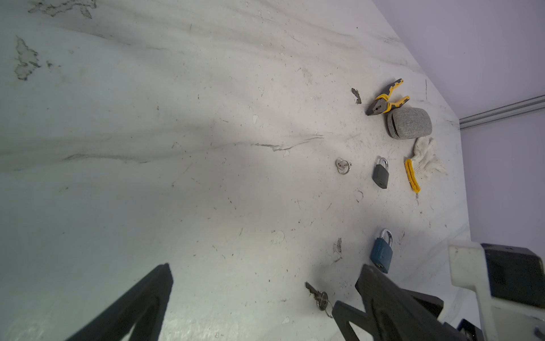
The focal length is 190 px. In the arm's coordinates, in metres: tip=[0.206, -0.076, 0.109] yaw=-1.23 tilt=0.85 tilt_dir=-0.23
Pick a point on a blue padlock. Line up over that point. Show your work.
Blue padlock: at (381, 253)
Going straight down, the gripper lands at: (209, 248)
Offset right in the image ≈ 0.258 m
Offset up in the image ≈ -0.027 m
Image right, in the arm's axes = (cos(yaw), sin(yaw)) = (cos(-1.23), sin(-1.23)) = (0.334, -0.942)
Image up, in the arm's axes = (-sin(yaw), cos(yaw)) = (0.942, 0.334)
Move = offset right · image right + offset up · image up = 0.258 · (0.334, -0.942) + (-0.027) · (0.942, 0.334) = (0.061, -0.252) m
New position = tip + move = (0.206, -0.076) + (0.061, -0.252) = (0.267, -0.328) m
Length of the move = √(0.061² + (-0.252)²) = 0.259 m
Lined up already (within 0.02 m)? 0.259 ≥ 0.02, so no
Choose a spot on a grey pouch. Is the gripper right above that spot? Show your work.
Grey pouch: at (409, 122)
Going straight down, the gripper lands at: (209, 248)
Offset right in the image ≈ 0.361 m
Offset up in the image ≈ 0.188 m
Image right, in the arm's axes = (cos(yaw), sin(yaw)) = (cos(-1.23), sin(-1.23)) = (0.334, -0.942)
Image up, in the arm's axes = (-sin(yaw), cos(yaw)) = (0.942, 0.334)
Move = offset right · image right + offset up · image up = 0.361 · (0.334, -0.942) + 0.188 · (0.942, 0.334) = (0.298, -0.277) m
New position = tip + move = (0.206, -0.076) + (0.298, -0.277) = (0.504, -0.353) m
Length of the move = √(0.298² + (-0.277)²) = 0.407 m
Lined up (within 0.02 m)? 0.407 ≥ 0.02, so no
